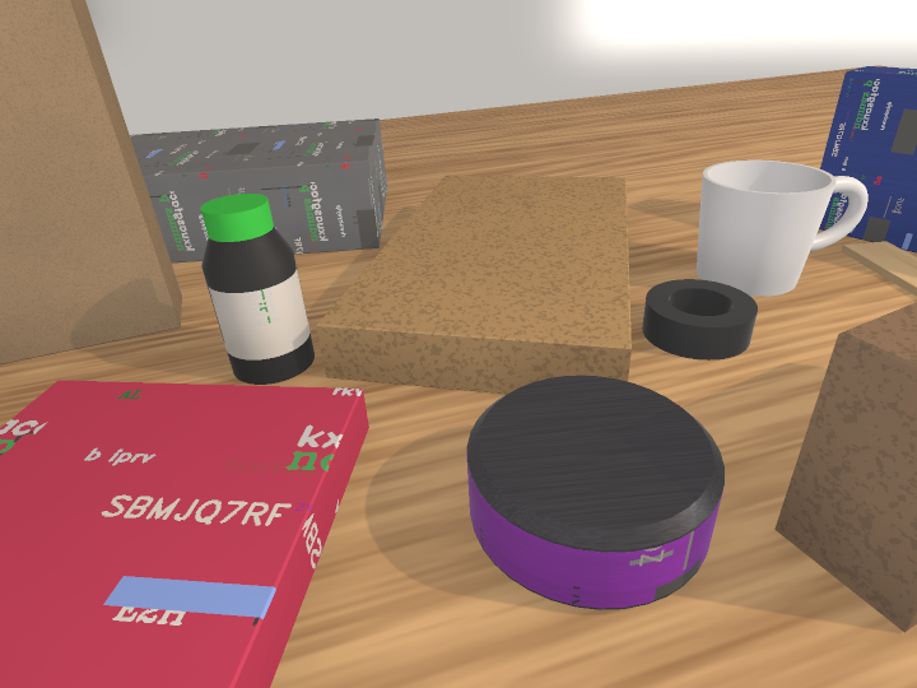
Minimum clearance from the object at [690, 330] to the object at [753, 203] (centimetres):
3 centimetres
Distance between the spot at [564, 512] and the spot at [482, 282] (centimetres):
17 centimetres
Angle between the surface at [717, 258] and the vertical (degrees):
6 deg
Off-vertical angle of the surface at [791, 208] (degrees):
4 deg
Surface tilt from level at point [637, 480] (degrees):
0 deg
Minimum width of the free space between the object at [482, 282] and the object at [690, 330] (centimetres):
1 centimetre
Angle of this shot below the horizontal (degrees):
31 deg
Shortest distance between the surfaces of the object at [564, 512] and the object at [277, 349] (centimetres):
12 centimetres
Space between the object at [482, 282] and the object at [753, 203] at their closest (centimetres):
4 centimetres
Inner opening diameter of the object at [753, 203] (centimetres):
7 centimetres
